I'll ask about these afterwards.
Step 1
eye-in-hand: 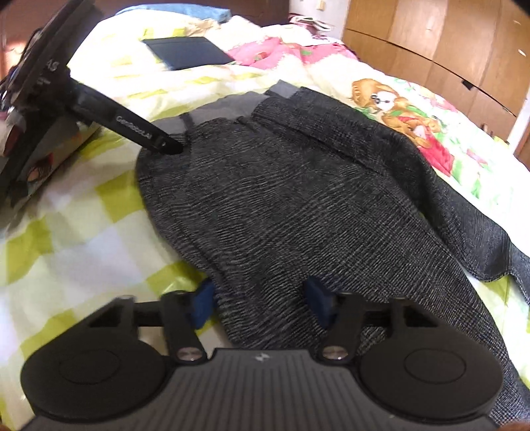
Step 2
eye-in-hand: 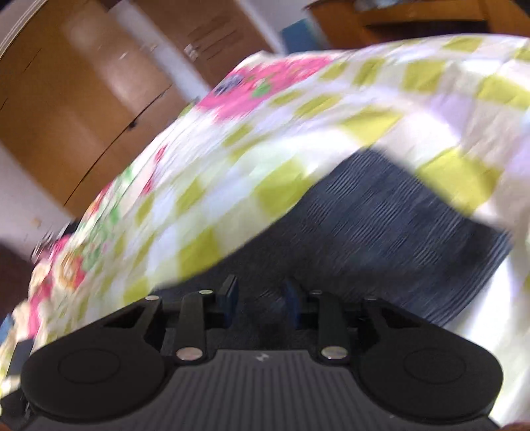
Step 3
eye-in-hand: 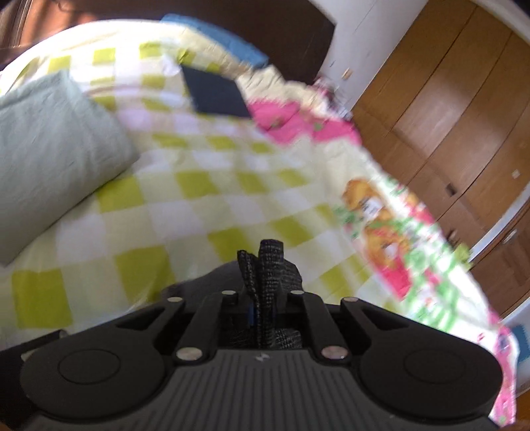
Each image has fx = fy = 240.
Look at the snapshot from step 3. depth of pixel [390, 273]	46 centimetres
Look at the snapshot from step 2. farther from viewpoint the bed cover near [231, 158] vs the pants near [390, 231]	the bed cover
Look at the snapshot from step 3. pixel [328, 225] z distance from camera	42 centimetres
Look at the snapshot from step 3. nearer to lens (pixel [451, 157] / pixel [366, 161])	pixel [366, 161]
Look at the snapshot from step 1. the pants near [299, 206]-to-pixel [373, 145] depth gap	4 centimetres
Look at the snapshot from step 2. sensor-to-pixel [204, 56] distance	219 centimetres
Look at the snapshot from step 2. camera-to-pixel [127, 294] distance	28 centimetres
